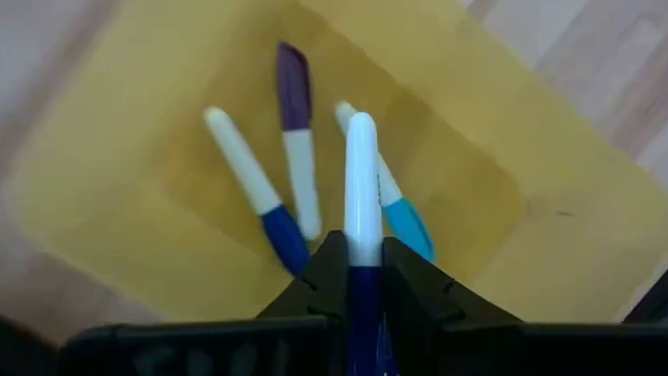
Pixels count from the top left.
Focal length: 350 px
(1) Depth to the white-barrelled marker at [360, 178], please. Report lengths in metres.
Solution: 0.107
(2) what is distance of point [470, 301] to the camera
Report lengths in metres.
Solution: 0.066
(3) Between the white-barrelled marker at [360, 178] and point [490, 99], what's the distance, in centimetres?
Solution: 10.3
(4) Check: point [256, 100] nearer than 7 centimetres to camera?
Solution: no
